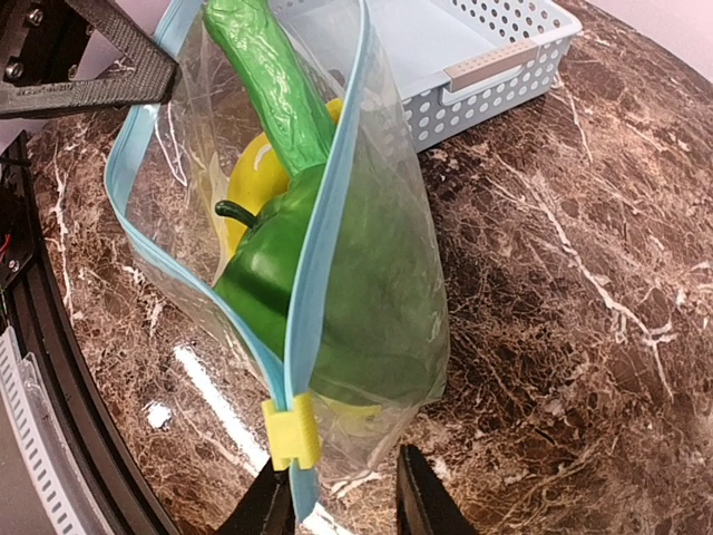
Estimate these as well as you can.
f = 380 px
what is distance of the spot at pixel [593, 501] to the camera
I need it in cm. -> 17.5 cm
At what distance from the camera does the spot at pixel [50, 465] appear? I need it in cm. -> 23.1 cm
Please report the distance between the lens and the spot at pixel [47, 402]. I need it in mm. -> 253 mm
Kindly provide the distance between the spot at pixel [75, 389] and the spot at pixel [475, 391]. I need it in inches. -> 12.3 in
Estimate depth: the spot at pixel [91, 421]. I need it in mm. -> 244 mm
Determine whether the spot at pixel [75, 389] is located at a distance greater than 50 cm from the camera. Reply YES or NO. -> NO
